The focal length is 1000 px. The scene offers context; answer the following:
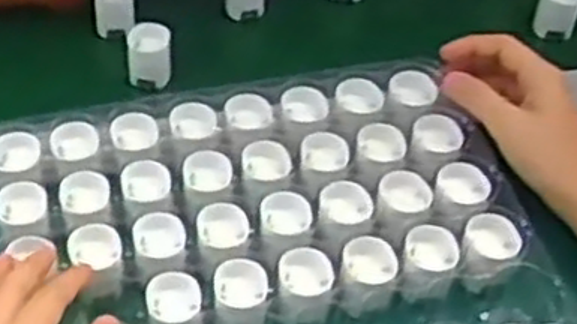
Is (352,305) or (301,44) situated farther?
(301,44)

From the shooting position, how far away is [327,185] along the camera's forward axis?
0.587 meters

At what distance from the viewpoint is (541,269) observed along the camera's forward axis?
21.62 inches

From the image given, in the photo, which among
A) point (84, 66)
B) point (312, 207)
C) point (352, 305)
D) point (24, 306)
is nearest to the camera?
point (24, 306)

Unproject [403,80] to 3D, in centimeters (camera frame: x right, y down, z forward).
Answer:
(7.4, -5.3, 64.5)

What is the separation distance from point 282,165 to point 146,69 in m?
0.140

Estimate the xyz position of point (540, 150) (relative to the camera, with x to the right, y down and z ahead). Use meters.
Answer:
(0.147, -0.007, 0.597)

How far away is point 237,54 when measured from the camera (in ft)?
2.555

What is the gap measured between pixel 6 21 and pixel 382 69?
28.5 centimetres

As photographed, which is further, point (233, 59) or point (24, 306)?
point (233, 59)

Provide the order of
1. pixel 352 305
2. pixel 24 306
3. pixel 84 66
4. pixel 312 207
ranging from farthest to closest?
pixel 84 66, pixel 312 207, pixel 352 305, pixel 24 306

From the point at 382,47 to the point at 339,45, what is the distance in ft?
0.113

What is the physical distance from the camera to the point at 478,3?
2.547 feet

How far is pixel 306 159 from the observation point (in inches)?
24.03

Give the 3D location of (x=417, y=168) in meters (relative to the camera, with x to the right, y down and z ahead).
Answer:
(0.076, 0.004, 0.602)

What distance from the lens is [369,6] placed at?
29.82 inches

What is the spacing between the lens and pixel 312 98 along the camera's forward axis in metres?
0.635

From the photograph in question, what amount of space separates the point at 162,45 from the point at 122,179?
13.4 cm

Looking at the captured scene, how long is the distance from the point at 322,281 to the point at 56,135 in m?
0.187

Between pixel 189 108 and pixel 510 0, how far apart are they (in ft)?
0.986

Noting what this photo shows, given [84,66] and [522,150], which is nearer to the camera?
[522,150]

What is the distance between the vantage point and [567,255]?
56.2cm

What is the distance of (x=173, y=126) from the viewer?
2.031 ft
